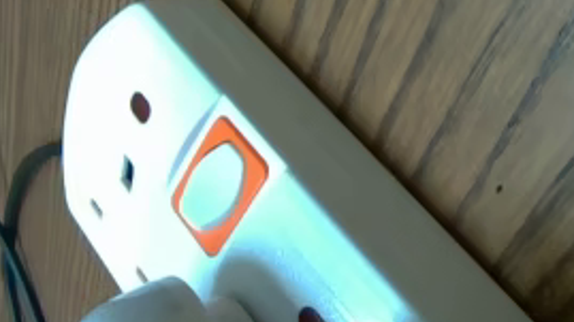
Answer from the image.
Question: For this photo, is point (169, 220) or point (365, 201) closer to the camera? Tell me briefly.
Answer: Closer: point (365, 201)

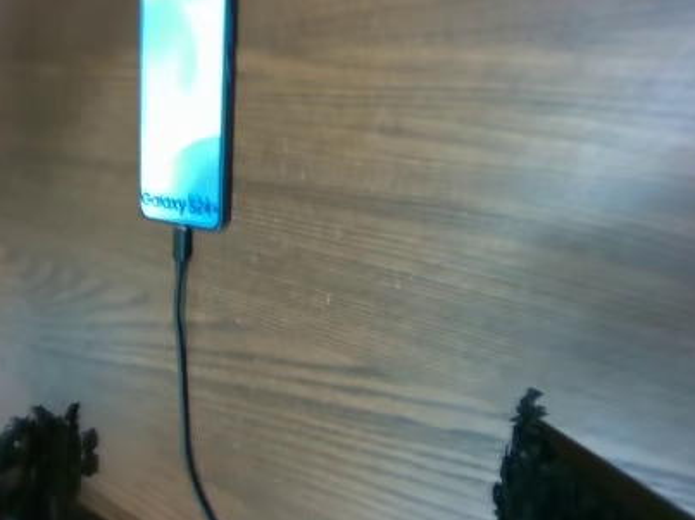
Question: For this photo, is point (178, 260) or point (364, 235) closer to the camera? Tell me briefly.
Answer: Closer: point (364, 235)

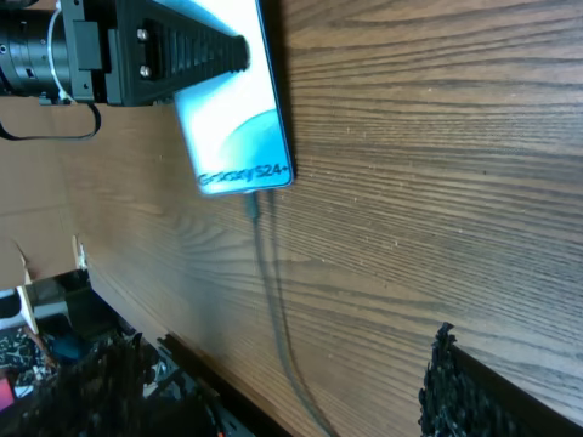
Question: For this photo, is point (186, 330) or point (414, 192) closer to the camera? Tell me briefly.
Answer: Closer: point (414, 192)

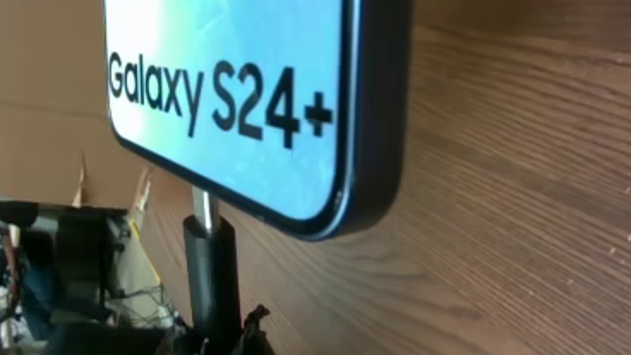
Question: For this photo, is point (405, 273) or point (604, 244) closer to the camera? Tell me briefly.
Answer: Closer: point (604, 244)

